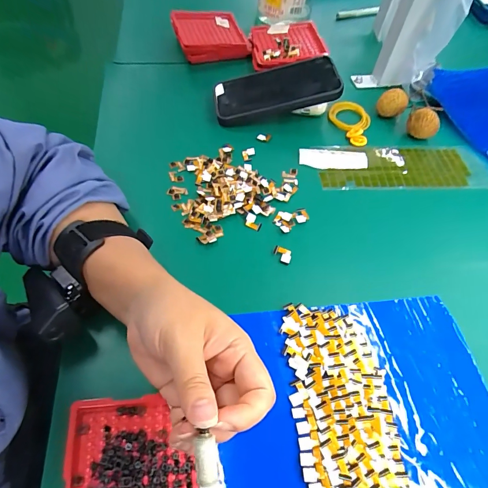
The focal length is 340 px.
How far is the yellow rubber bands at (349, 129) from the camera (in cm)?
45.9
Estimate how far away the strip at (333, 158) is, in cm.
42.1
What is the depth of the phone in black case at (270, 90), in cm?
44.7
